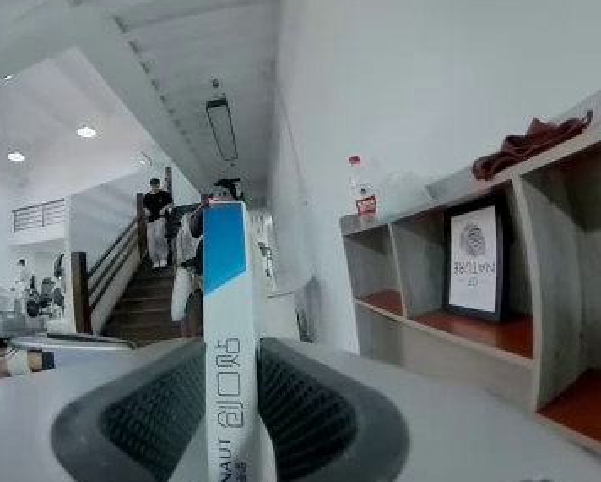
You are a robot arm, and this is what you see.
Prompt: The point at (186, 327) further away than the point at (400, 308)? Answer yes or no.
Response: yes

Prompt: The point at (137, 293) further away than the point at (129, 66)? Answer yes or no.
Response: yes

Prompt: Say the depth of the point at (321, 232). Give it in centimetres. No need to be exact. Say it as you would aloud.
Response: one hundred sixty-seven centimetres

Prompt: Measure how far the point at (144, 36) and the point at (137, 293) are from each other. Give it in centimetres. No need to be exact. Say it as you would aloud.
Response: three hundred sixty-two centimetres

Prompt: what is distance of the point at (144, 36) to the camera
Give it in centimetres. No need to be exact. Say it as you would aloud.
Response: one hundred thirty-one centimetres

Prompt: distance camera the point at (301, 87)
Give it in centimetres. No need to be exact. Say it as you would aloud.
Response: one hundred fifty centimetres

